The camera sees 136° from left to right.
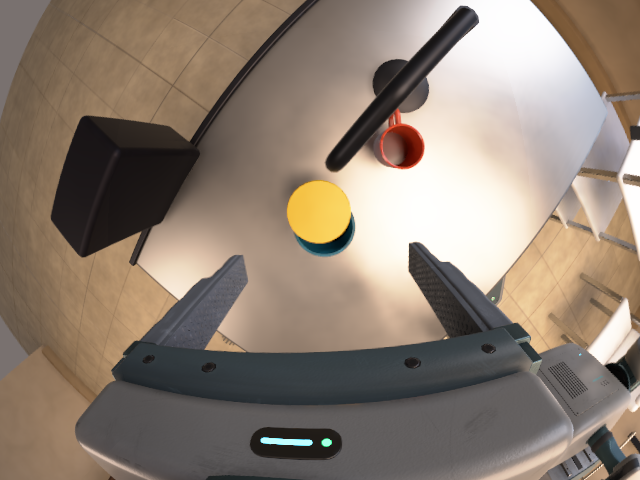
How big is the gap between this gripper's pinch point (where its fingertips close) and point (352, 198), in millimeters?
362

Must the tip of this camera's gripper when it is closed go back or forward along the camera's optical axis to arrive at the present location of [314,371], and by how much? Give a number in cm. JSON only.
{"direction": "back", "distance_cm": 14.0}

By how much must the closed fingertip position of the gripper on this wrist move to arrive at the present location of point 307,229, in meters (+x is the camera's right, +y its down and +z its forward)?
(-0.027, -0.037, 0.277)

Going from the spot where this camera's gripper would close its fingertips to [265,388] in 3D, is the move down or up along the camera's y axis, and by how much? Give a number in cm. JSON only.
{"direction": "down", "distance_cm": 2.0}

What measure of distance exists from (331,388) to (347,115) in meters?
0.529

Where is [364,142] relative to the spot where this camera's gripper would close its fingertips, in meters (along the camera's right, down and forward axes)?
(0.039, -0.113, 0.042)

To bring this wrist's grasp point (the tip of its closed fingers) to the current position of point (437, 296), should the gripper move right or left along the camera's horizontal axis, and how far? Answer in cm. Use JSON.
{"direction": "right", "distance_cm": 6.1}

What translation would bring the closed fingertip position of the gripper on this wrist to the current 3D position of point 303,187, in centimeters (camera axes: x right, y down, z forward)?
(-3.3, -10.9, 25.6)

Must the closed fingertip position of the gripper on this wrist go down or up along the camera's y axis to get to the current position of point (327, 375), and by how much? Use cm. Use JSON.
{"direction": "down", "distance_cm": 1.8}

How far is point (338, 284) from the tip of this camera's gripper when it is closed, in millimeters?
406

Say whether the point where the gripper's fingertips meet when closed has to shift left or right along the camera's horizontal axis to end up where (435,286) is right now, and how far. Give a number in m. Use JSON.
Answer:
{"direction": "right", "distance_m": 0.060}

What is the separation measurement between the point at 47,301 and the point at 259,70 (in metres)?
3.201

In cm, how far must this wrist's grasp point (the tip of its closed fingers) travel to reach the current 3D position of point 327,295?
42.0

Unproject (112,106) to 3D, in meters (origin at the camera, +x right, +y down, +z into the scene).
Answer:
(-1.355, -0.872, 1.243)

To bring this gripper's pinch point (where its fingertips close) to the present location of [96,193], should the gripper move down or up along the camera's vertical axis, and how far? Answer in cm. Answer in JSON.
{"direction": "up", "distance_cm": 8.5}

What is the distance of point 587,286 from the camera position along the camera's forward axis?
4.714 ft

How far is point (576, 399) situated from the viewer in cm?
33.8

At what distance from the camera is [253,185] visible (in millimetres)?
550

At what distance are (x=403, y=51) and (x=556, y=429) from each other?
62.0 cm

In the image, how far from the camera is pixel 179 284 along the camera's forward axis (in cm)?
62.7
